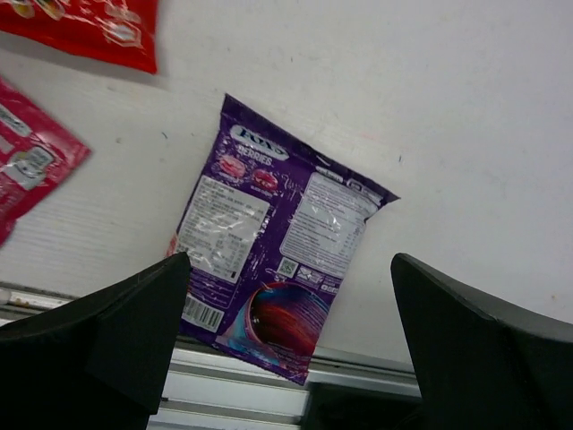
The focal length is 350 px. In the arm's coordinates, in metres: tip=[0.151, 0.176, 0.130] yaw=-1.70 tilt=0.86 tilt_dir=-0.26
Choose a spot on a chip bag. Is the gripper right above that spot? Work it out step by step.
Chip bag: pixel (106, 30)
Spot straight below the gripper: (272, 243)
Error right in the image ~ -0.102 m
Error up in the image ~ 0.132 m
Image right, in the arm's axes = (cos(yaw), sin(yaw)) = (cos(-1.70), sin(-1.70)) = (-0.129, -0.992)
Image up, in the arm's axes = (-sin(yaw), cos(yaw)) = (0.992, -0.129)
Move = error right * image right + error up * image up = -0.102 * (-0.129, -0.992) + 0.132 * (0.992, -0.129) = (0.144, 0.084) m
Goal = tip + move = (0.151, 0.176) + (0.144, 0.084) = (0.295, 0.260) m
Distance to move = sqrt(0.144**2 + 0.084**2) = 0.167 m
Lined up (within 0.02 m)? 0.167 >= 0.02, so no
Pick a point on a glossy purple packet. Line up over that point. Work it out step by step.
Glossy purple packet: pixel (271, 227)
Spot straight below the gripper: (272, 243)
Error right in the image ~ 0.000 m
Error up in the image ~ 0.010 m
Image right, in the arm's axes = (cos(yaw), sin(yaw)) = (cos(-1.70), sin(-1.70)) = (-0.129, -0.992)
Image up, in the arm's axes = (-sin(yaw), cos(yaw)) = (0.992, -0.129)
Move = error right * image right + error up * image up = 0.000 * (-0.129, -0.992) + 0.010 * (0.992, -0.129) = (0.010, -0.001) m
Goal = tip + move = (0.151, 0.176) + (0.010, -0.001) = (0.161, 0.175) m
Distance to move = sqrt(0.010**2 + (-0.001)**2) = 0.010 m
Lined up before moving (within 0.02 m)? 0.010 < 0.02, so yes
